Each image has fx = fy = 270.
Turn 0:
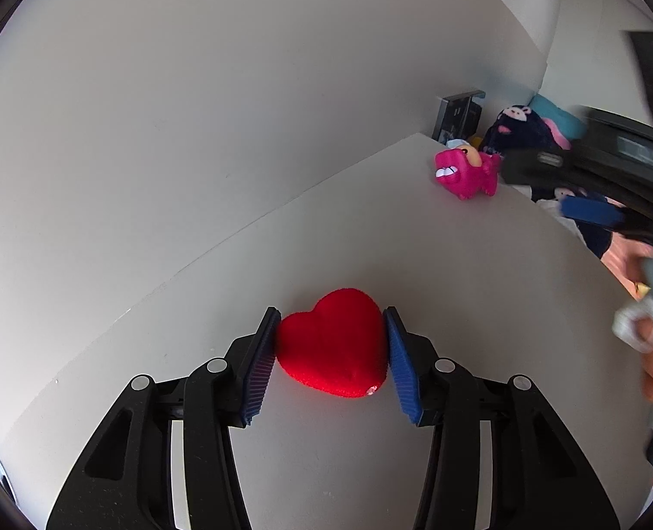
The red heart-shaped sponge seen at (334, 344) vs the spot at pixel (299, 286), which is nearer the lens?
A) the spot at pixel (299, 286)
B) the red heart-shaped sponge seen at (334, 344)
B

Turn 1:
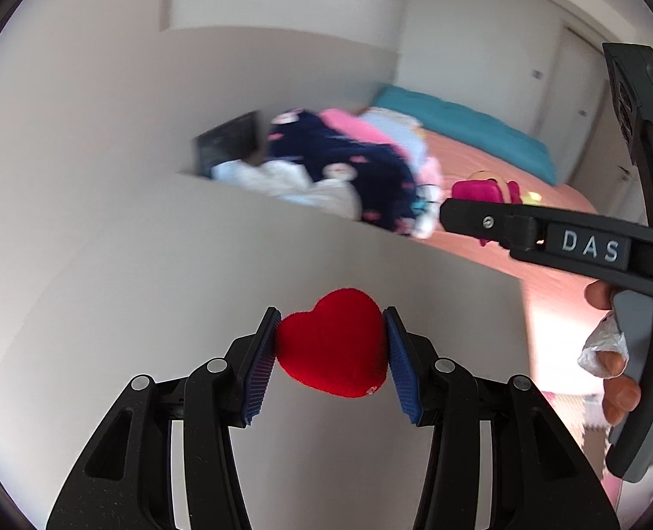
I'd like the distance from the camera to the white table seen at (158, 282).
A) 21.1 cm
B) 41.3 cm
A

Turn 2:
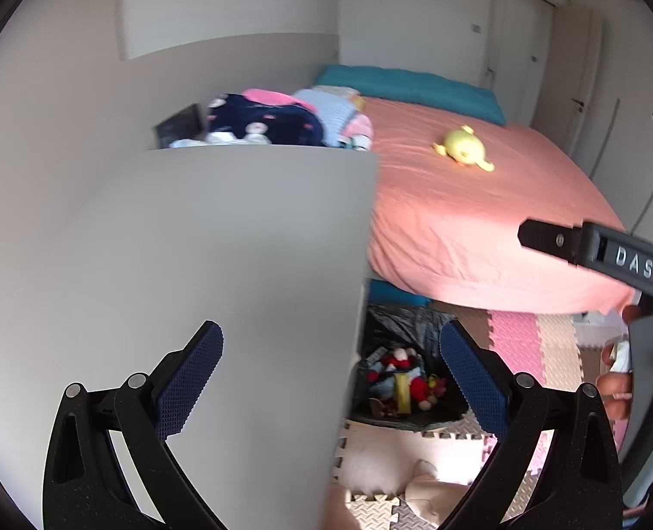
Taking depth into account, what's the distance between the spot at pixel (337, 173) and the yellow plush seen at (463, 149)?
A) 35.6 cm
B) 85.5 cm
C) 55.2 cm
B

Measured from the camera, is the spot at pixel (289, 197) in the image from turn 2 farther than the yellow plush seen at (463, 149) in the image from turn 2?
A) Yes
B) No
B

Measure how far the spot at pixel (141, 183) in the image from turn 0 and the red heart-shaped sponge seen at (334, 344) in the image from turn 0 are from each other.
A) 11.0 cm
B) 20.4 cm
A

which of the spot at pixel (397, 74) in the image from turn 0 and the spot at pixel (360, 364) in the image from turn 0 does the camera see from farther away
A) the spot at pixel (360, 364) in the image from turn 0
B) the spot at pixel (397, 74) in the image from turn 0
B

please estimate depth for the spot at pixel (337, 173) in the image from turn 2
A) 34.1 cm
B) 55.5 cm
A

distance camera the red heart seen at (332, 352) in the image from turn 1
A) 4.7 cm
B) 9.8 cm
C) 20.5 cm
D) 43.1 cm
B

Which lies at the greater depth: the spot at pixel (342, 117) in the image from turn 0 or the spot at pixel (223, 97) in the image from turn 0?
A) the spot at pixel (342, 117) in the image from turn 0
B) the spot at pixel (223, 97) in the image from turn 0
A

